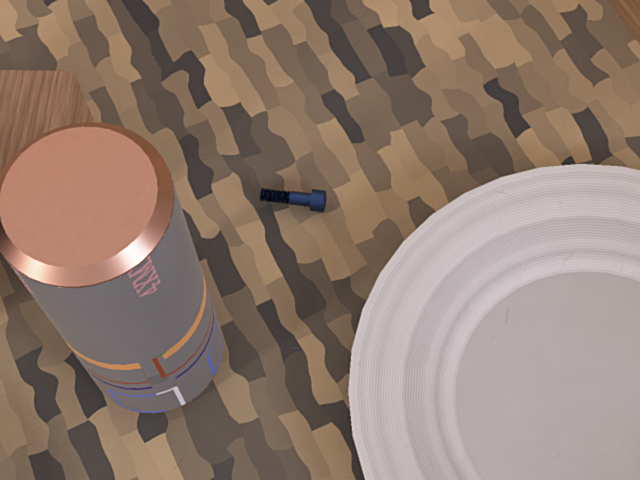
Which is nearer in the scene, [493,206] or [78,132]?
[78,132]

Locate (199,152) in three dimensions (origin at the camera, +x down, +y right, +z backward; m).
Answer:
(-0.038, -0.052, -0.459)

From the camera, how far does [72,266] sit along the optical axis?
0.29 metres

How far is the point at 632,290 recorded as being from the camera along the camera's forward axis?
0.42 metres

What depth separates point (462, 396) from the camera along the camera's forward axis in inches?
15.95

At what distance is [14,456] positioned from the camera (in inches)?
15.91

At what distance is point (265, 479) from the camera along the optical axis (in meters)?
0.40

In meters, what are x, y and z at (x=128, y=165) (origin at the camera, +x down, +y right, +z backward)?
(-0.021, -0.055, -0.303)

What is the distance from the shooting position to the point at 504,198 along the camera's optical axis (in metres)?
0.43

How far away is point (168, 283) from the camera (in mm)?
319

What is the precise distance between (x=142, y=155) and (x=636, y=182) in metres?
0.22

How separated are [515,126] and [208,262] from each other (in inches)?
5.73

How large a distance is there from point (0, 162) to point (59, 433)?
106mm

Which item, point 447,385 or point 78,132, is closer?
point 78,132

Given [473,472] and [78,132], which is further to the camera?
[473,472]

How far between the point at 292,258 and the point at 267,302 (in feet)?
0.07

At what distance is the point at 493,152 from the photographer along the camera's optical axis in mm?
455
